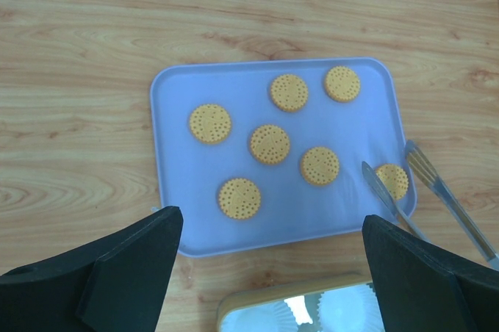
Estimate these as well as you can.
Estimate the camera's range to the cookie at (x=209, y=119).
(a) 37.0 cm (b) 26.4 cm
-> a
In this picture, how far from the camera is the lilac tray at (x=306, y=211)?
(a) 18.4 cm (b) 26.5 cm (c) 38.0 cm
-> c
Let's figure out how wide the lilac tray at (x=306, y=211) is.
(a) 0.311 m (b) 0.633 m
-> a
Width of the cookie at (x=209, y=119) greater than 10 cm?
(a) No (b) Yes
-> a
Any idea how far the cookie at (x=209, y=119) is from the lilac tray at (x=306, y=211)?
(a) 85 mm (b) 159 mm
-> b
